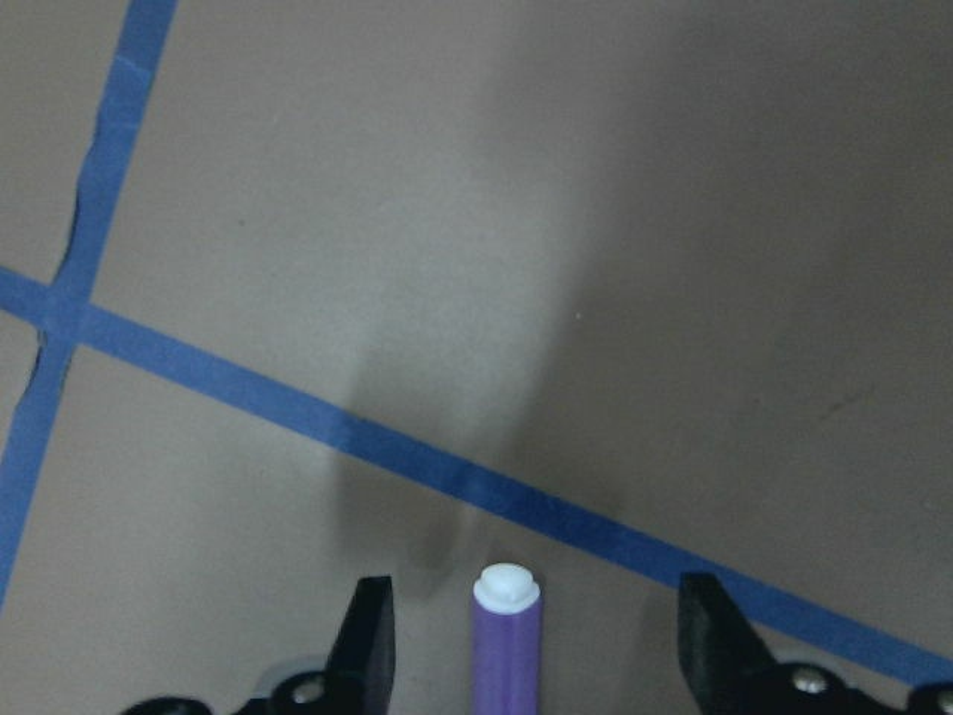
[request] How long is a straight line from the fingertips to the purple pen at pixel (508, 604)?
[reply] 0.3 in
